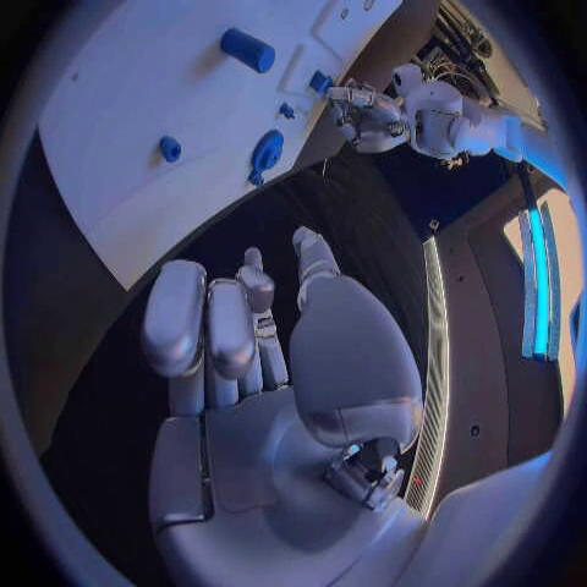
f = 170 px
Is the distance from the camera to the surface at (x=226, y=201) greater than the distance to the surface at (x=362, y=267)? True or false?
Answer: False.
Out of the surface at (x=253, y=114) and the surface at (x=412, y=299), which is closer in?
Answer: The surface at (x=253, y=114).
Quick check: how far is the surface at (x=412, y=299) from the surface at (x=203, y=154)? (Unit: mm)
Answer: 1988 mm.
What's the straight distance from the surface at (x=362, y=267) over to the surface at (x=226, y=201)? (Unit: mm)
Answer: 1047 mm.
